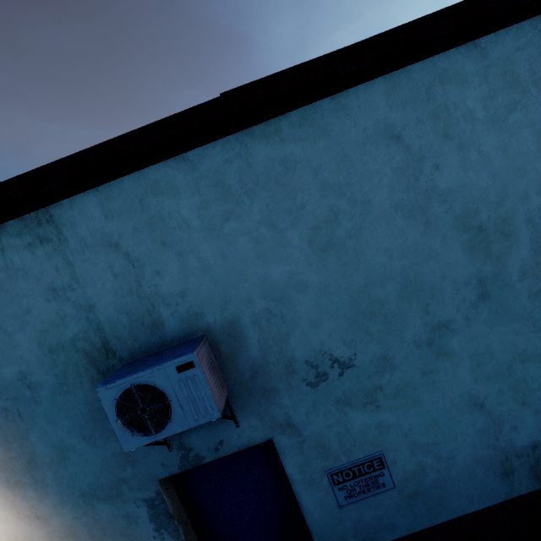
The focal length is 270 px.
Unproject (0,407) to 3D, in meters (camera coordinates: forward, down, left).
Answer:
(2.40, 1.21, 2.40)

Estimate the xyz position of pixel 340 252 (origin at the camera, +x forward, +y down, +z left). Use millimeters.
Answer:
(2311, -155, -596)

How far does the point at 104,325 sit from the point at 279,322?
1516 millimetres

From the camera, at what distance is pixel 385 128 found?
2211 mm

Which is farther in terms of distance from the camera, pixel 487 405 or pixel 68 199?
pixel 487 405

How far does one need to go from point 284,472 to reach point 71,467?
1.99 meters

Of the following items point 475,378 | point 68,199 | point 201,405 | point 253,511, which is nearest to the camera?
point 201,405

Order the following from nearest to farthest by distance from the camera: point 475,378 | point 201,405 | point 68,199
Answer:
point 201,405
point 68,199
point 475,378

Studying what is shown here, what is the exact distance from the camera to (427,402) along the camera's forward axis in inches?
97.2

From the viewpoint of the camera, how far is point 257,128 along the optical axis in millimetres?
2193

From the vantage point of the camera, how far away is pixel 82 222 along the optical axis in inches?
88.5

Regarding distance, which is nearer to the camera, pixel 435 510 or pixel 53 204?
pixel 53 204

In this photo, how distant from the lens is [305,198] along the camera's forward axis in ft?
7.41

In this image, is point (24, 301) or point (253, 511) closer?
point (24, 301)

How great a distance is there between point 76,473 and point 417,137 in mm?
4210

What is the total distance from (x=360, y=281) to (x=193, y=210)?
1.54m

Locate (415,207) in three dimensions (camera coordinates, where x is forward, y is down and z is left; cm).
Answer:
(228, -53, -122)

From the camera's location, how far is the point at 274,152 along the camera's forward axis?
7.27ft

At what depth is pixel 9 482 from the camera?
8.13 ft

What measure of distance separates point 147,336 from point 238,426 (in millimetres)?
1153

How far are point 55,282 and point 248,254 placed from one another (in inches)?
65.4

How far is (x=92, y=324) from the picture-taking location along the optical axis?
2.34 meters

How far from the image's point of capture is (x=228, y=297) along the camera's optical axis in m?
2.33
